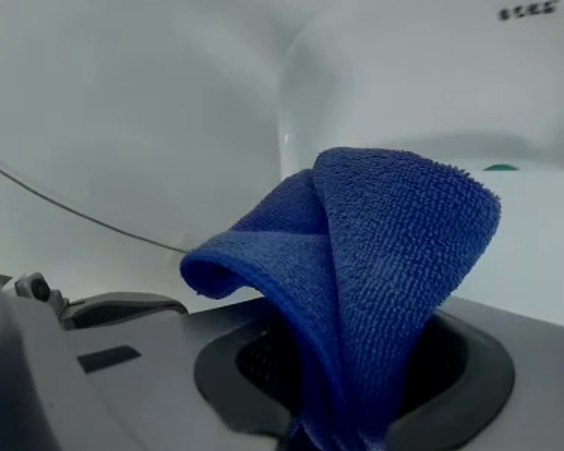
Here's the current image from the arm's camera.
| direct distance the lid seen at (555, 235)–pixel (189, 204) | 699 millimetres |
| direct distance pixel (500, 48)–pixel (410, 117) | 117 millimetres |
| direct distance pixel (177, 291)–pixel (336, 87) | 654 millimetres |
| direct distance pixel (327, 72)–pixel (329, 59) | 16 millimetres |
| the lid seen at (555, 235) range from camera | 89 millimetres |
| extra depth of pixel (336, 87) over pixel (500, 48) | 137 millimetres |
